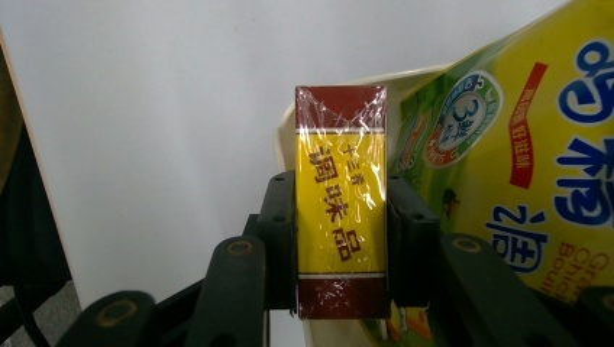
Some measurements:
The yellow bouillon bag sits 9 centimeters from the camera.
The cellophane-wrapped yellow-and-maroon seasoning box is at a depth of 8 centimeters.
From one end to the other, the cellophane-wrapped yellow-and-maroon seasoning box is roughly 6 centimeters.
